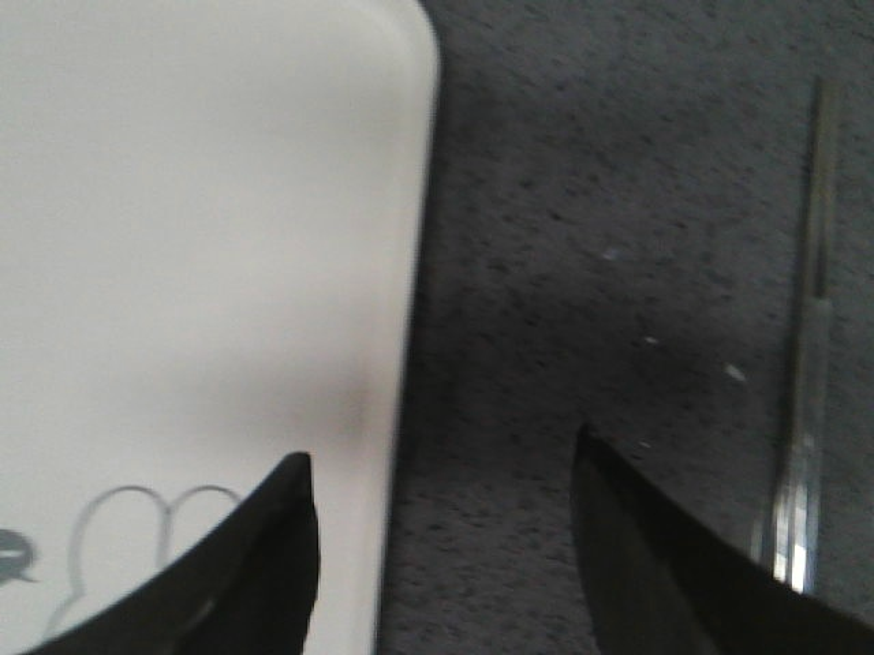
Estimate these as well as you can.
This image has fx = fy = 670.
Input: Please estimate how far the flat metal chopsticks at [810, 340] lies ahead of the gripper tips along its pointing axis.
Output: 10.8 centimetres
Input: How far to the left or right of where the gripper is pointing is the flat metal chopsticks at [810, 340]?
Output: Right 12.0 centimetres
